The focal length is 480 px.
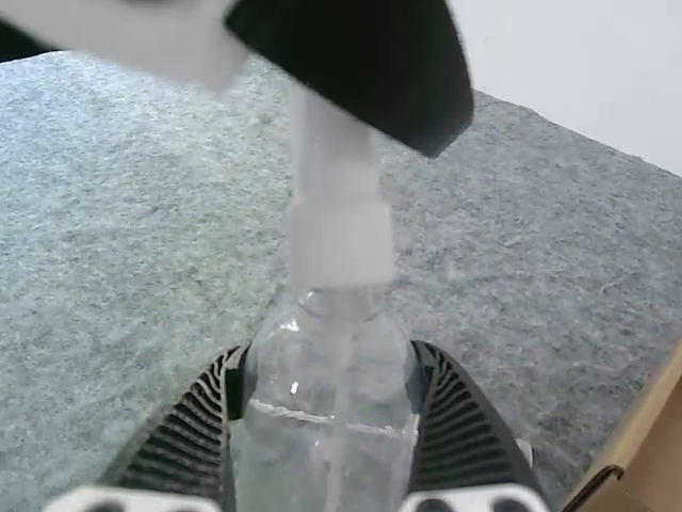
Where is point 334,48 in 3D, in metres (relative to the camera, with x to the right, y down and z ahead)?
(-0.002, -0.030, 0.070)

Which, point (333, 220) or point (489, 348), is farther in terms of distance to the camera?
point (489, 348)

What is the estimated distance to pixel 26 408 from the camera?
0.204m

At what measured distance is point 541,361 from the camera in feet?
0.755

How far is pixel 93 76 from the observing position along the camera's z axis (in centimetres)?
40.3

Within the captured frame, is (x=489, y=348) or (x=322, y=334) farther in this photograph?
(x=489, y=348)

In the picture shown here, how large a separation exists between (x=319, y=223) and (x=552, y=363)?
0.179m

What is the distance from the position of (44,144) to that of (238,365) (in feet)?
0.999

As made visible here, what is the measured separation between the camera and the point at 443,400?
100 millimetres

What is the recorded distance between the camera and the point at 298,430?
0.384 feet

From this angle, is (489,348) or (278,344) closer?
(278,344)

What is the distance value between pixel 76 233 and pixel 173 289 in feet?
0.249

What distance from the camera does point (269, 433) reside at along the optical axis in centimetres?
11.7

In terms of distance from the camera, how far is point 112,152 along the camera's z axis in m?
0.330

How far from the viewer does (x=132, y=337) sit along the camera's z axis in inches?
9.04

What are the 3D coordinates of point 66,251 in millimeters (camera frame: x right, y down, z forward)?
(-156, -3, 265)
